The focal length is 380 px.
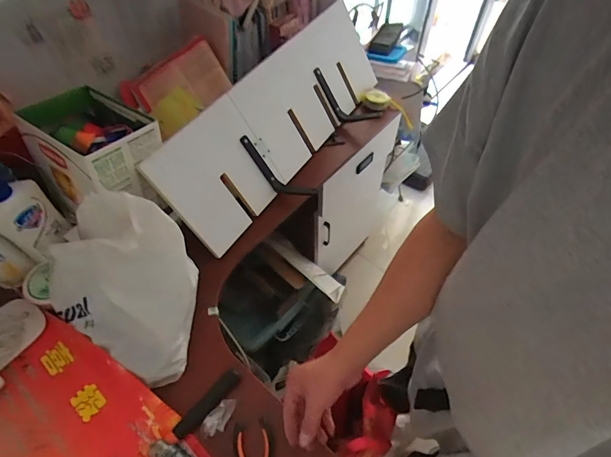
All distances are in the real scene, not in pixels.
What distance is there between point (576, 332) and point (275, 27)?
962 mm

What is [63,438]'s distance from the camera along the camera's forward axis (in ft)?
2.021

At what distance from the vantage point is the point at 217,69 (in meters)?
0.891

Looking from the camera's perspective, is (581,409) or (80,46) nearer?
(581,409)

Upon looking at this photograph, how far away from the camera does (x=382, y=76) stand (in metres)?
1.142

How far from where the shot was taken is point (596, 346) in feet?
0.835

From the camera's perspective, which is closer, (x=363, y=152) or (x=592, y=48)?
(x=592, y=48)

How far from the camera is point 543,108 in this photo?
10.68 inches

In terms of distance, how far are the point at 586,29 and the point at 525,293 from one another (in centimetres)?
19.2

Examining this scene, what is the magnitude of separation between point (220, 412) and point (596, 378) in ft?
1.712

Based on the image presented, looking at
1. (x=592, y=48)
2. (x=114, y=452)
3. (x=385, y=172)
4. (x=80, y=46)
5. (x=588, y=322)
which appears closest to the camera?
(x=592, y=48)

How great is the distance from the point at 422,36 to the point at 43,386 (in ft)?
5.966

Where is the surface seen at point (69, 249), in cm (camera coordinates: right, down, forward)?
(-37.4, 3.3, 60.5)

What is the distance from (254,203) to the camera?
32.96 inches

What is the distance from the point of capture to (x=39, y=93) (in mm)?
927

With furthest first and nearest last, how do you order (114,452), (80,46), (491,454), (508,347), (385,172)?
(385,172), (80,46), (114,452), (491,454), (508,347)

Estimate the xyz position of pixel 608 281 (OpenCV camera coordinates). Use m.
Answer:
(0.190, 0.033, 0.240)

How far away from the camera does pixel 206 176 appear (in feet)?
2.617

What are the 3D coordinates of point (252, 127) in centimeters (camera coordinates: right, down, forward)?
(-11.3, -21.5, 80.8)

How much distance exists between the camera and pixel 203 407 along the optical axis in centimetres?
62.4

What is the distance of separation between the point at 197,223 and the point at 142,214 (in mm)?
258

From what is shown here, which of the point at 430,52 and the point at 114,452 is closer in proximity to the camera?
the point at 114,452

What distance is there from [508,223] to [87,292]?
650 mm
